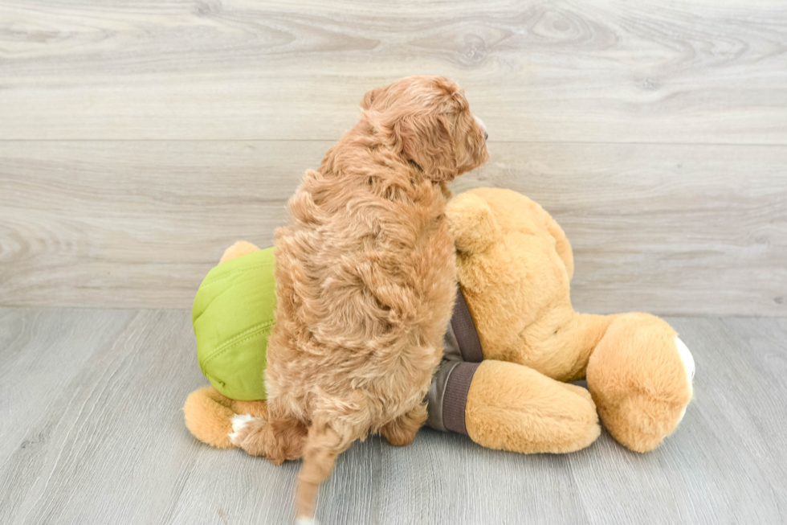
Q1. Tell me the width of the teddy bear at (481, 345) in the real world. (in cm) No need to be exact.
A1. 22

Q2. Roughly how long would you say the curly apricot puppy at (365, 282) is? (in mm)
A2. 359

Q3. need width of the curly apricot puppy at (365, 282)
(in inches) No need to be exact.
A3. 6

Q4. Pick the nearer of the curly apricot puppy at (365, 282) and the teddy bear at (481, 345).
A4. curly apricot puppy

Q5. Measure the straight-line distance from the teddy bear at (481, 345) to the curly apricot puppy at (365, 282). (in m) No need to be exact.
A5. 0.16

